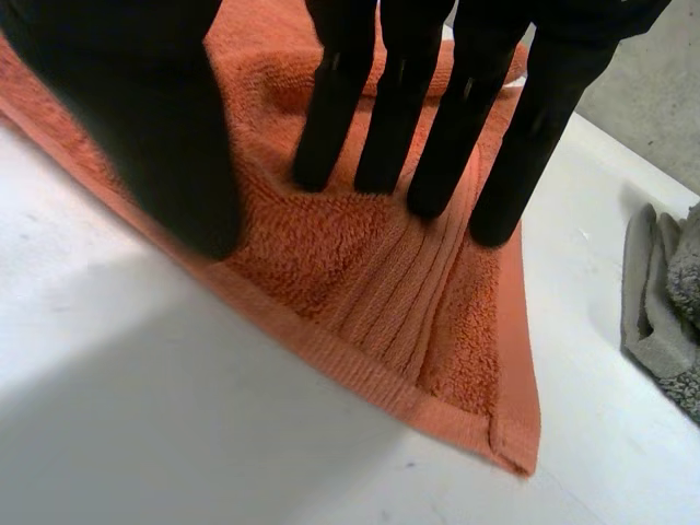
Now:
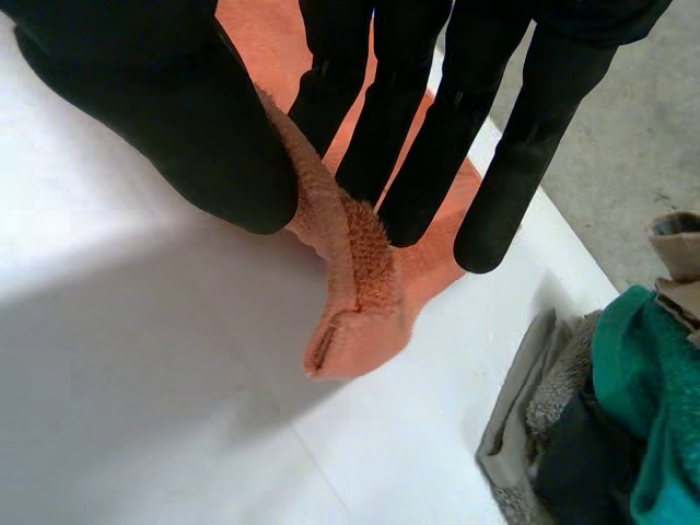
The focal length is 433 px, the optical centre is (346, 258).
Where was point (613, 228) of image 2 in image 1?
[681, 134]
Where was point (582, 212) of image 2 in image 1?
[639, 130]
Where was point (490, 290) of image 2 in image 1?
[568, 195]
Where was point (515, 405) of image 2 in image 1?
[648, 292]
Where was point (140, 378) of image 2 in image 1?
[176, 266]
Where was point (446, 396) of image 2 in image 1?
[560, 289]
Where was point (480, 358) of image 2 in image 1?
[584, 254]
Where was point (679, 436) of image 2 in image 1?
out of view
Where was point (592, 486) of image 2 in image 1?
out of view
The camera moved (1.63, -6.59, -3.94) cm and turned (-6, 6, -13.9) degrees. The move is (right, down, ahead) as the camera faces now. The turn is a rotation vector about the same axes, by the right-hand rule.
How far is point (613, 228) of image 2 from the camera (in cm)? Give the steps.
Same point in image 1: (681, 134)
Lens distortion: small
Corrected for the turn = (681, 134) rotated by (6, -6, 13.9) degrees = (645, 171)
Parallax in y = 171 - 228 = -57 px
Pixels from centre = 171 - 258 = -87 px
Depth = (focal length * move down - pixels from centre * move ahead) / parallax = (433 * (-6.59) - (-87) * (-3.94)) / (-57) = (-2853.47 - 342.78) / (-57) = -3196.25 / (-57) = 56.1 cm
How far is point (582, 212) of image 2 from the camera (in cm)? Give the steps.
Same point in image 1: (639, 130)
Lens distortion: small
Corrected for the turn = (639, 130) rotated by (6, -6, 13.9) degrees = (610, 157)
Parallax in y = 157 - 212 = -55 px
Pixels from centre = 157 - 258 = -101 px
Depth = (focal length * move down - pixels from centre * move ahead) / parallax = (433 * (-6.59) - (-101) * (-3.94)) / (-55) = (-2853.47 - 397.94) / (-55) = -3251.41 / (-55) = 59.1 cm
